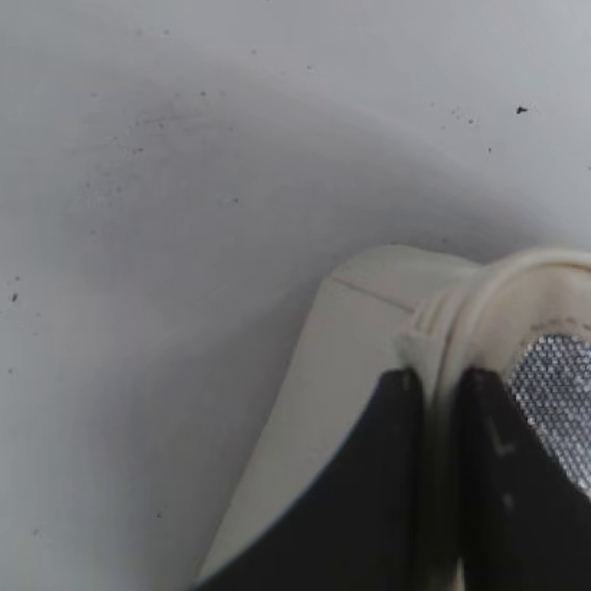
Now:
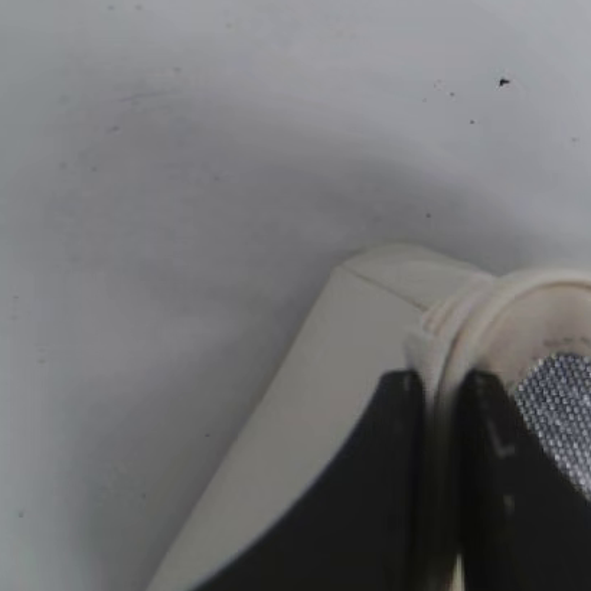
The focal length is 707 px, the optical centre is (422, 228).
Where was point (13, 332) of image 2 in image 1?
[35, 347]
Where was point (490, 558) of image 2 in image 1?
on the gripper
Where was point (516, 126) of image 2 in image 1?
[532, 152]
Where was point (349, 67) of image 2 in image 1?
[369, 92]
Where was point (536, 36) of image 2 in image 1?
[553, 65]
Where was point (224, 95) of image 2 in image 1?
[246, 119]
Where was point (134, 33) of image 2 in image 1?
[161, 58]
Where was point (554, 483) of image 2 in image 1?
on the gripper
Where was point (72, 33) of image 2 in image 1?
[102, 57]
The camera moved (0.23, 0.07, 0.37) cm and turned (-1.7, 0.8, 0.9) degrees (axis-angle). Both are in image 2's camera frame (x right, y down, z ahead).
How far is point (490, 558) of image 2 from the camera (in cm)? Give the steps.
Match in image 1: it moves with the camera, so can't triangulate
Depth by eye ~ 7.5 cm
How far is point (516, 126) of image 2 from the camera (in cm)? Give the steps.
Match in image 1: (532, 152)
Lens distortion: small
Without the rotation = (532, 152) rotated by (1.7, -0.8, -0.9) degrees = (521, 129)
Disparity in x = 521 - 516 = 5 px, too small to triangulate
Depth by eye ~ 28.7 cm
